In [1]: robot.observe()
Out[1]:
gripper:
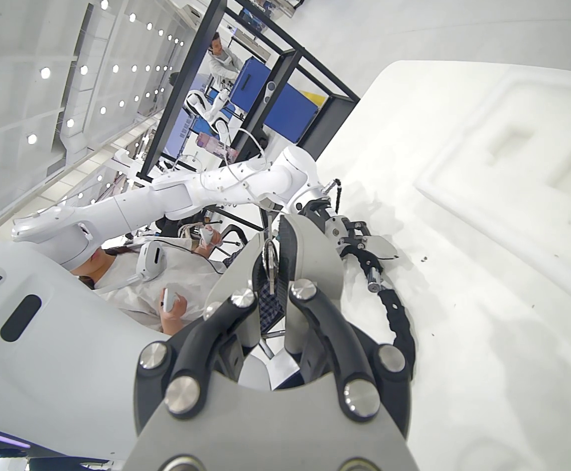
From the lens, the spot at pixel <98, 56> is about 3763 mm away.
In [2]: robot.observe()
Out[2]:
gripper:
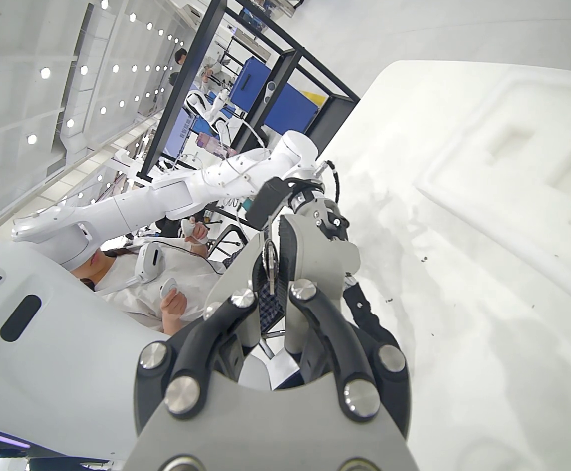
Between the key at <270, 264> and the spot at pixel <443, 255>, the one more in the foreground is the key at <270, 264>.
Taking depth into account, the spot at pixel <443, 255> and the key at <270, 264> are 317 mm apart.
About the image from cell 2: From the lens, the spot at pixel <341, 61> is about 2286 mm away.
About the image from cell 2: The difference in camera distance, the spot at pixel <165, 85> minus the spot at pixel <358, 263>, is 4910 mm.
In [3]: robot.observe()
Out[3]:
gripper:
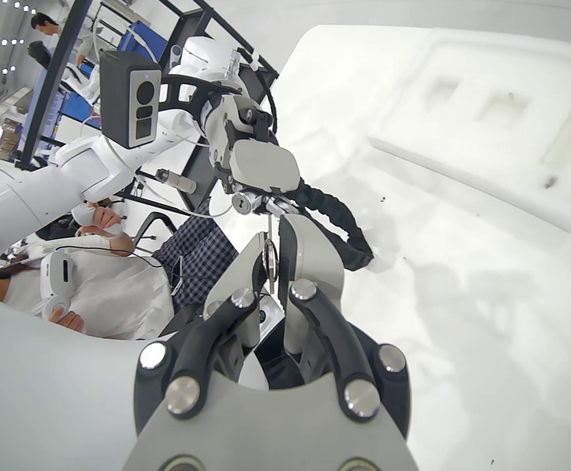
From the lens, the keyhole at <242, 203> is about 182 mm away.
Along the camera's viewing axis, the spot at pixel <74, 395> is 247 mm out.
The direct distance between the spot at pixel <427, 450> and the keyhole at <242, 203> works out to 406 mm.
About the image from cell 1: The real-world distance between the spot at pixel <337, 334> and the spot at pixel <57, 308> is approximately 441 mm.
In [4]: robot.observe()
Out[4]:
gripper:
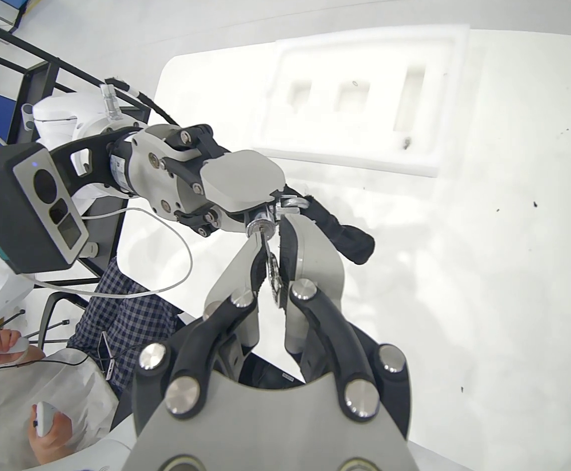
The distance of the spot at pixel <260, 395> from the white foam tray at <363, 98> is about 416 mm.
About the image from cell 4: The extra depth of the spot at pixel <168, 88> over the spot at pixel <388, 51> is 260 mm.
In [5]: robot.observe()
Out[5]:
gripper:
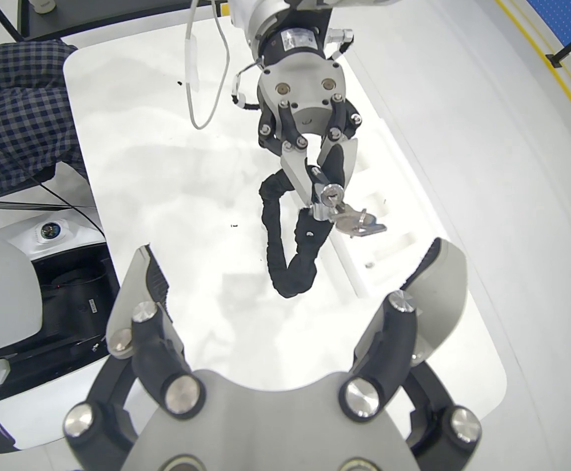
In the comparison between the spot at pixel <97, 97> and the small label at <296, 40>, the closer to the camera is the small label at <296, 40>.
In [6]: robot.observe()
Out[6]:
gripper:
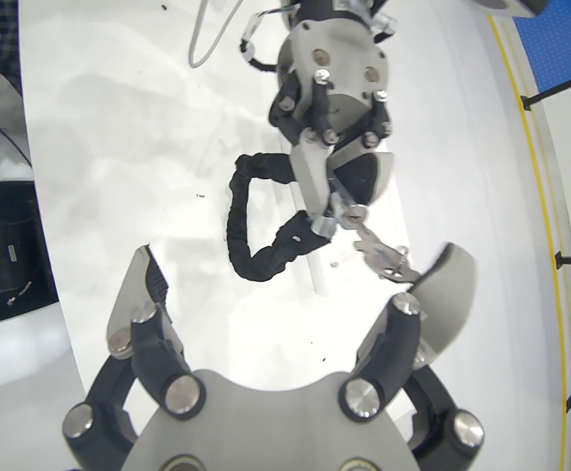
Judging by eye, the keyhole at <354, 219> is 146 mm from the camera.
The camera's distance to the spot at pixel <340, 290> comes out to 417 mm.
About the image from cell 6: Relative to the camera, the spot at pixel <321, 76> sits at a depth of 143 mm.
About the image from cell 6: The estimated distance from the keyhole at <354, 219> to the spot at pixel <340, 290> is 296 mm.
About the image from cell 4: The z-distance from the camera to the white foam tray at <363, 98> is 363 mm.
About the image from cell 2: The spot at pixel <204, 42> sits 810 mm from the camera.
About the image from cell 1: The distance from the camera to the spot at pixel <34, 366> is 282 mm.
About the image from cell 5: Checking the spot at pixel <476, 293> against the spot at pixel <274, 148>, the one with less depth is the spot at pixel <274, 148>.
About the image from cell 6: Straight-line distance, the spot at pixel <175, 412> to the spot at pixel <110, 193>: 363 mm.
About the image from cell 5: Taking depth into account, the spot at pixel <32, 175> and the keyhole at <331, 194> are 675 mm apart.
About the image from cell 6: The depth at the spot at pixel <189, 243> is 361 mm.
